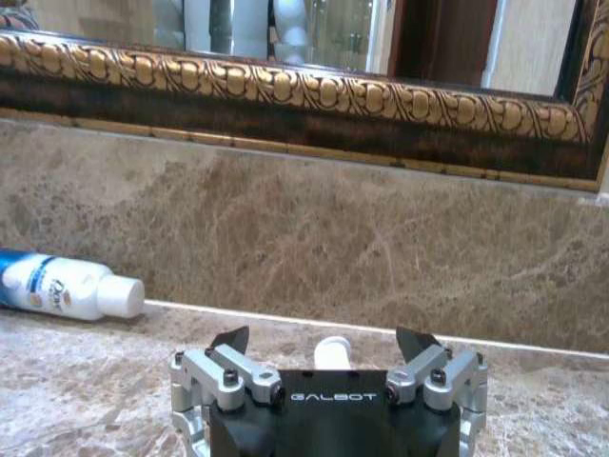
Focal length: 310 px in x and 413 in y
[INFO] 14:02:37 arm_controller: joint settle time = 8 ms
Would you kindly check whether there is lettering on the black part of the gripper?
Yes, there is lettering on the black part of the gripper.

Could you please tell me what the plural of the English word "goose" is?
The plural of "goose" is "geese".

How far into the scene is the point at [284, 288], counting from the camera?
11.9 inches

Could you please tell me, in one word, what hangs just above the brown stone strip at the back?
Mirror

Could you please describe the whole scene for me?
A robot gripper with silver and black parts is held over a mottled stone countertop, with a small white object just behind it. A white and blue container with a white cap lies on its side at the left. Behind them is a brown stone strip and a mirror in an ornate, dark and gold frame.

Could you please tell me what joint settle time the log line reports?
The log line reports a joint settle time of 8 ms.

